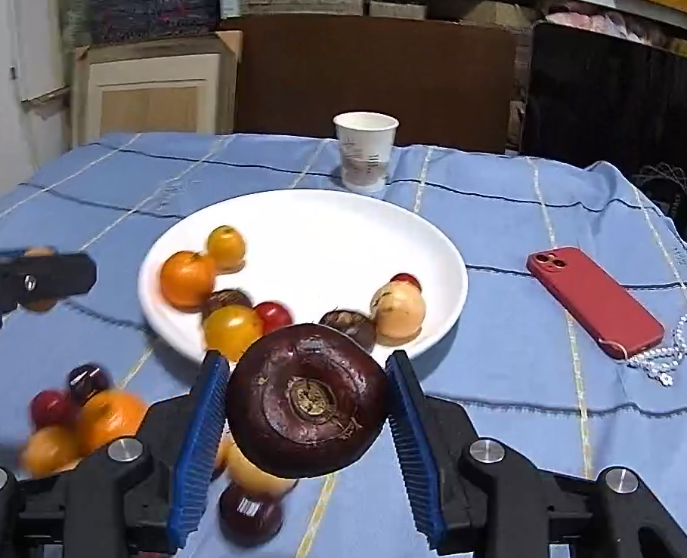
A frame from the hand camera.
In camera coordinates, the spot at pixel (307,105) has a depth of 132 centimeters.
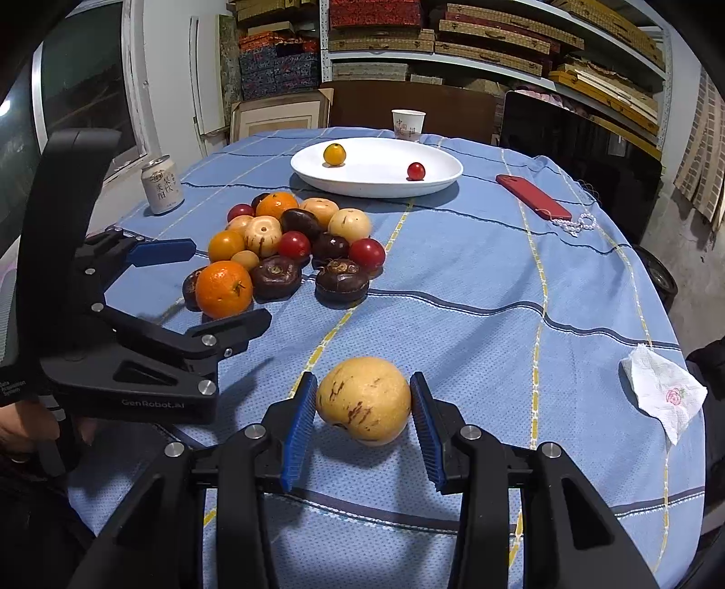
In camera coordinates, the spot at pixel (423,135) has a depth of 60 centimeters.
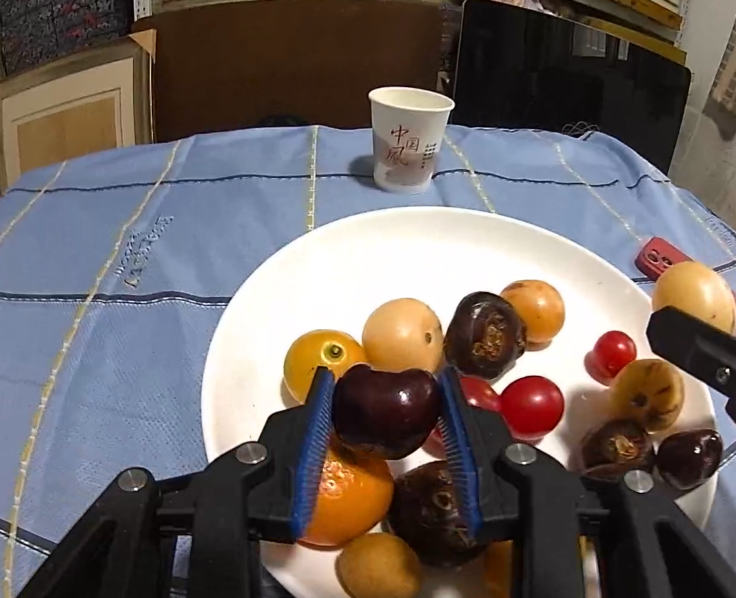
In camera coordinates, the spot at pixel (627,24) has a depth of 94 centimeters.
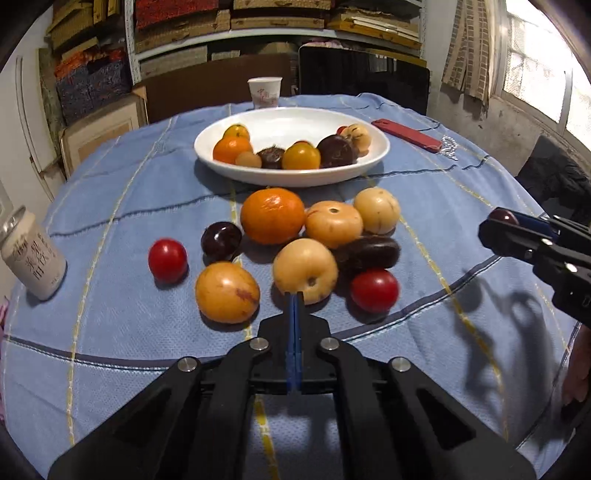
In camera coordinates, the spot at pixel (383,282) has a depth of 13 centimeters.
